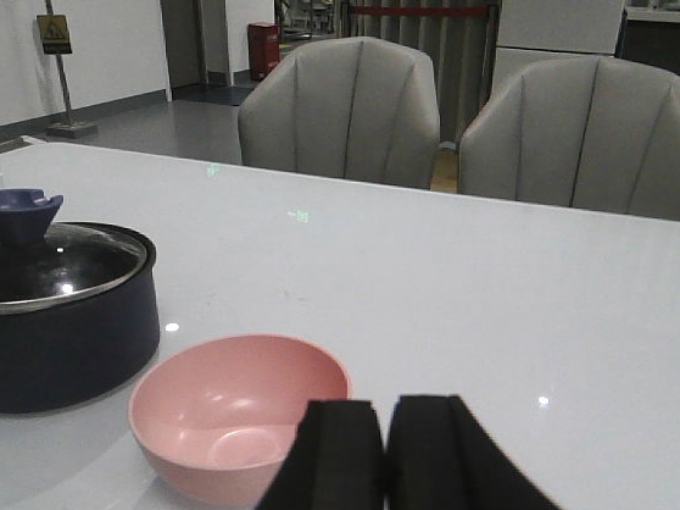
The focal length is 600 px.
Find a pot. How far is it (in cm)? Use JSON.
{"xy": [72, 328], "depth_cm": 41.2}
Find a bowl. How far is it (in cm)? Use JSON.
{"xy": [216, 414], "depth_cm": 40.8}
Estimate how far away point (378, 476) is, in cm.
9.1
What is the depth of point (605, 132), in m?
1.213
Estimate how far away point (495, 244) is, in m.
0.747
